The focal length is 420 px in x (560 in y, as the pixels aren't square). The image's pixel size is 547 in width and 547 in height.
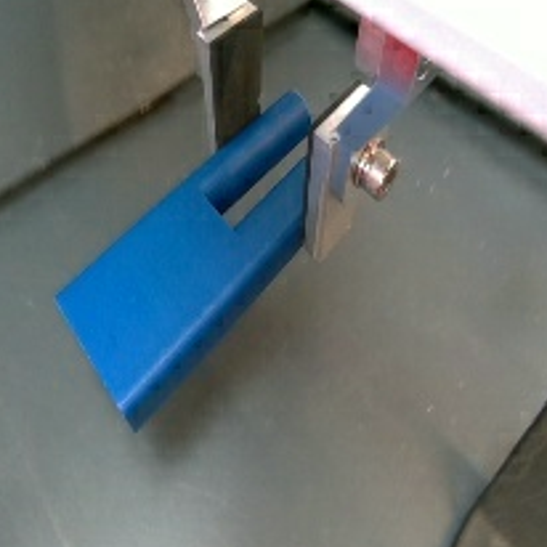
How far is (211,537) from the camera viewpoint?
133mm

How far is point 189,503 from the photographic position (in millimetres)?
137

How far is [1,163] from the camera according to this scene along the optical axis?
18.7cm

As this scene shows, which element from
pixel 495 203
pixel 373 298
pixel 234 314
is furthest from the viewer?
pixel 495 203

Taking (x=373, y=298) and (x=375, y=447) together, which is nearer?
(x=375, y=447)

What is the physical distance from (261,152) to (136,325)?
0.063 meters

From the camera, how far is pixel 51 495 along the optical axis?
0.446ft

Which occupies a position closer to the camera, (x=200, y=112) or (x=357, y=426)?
(x=357, y=426)

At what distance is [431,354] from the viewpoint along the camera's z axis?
0.549 ft

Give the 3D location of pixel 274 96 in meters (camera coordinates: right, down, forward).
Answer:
(0.001, -0.078, 0.242)

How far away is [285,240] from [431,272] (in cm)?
8.8

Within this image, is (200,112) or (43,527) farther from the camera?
(200,112)

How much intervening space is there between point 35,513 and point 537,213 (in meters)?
0.234

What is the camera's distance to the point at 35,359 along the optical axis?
15.8 centimetres

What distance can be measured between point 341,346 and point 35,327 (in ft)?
0.407

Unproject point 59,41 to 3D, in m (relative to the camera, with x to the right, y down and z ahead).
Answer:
(-0.106, -0.086, 0.198)

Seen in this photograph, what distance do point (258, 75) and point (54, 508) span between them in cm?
12.9

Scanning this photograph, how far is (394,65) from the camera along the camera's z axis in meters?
0.101

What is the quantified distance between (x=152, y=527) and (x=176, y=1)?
0.662 ft

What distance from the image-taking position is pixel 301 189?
0.135 m

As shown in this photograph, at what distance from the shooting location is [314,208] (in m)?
0.121

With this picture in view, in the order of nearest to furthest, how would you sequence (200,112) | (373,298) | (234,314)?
(234,314), (373,298), (200,112)

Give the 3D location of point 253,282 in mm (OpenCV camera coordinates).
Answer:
(-6, 2, 124)
